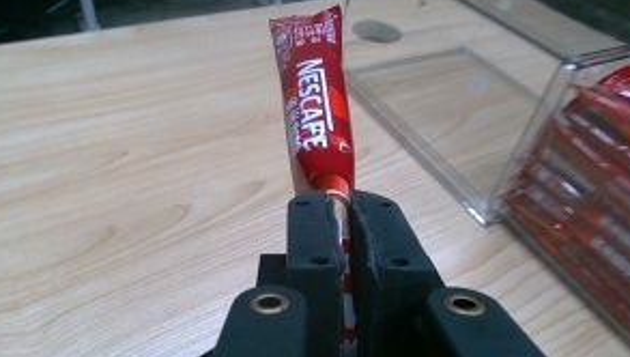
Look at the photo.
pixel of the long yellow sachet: not visible
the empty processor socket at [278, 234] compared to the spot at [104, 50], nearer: no empty processor socket in view
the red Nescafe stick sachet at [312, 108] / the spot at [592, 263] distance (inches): 7.7
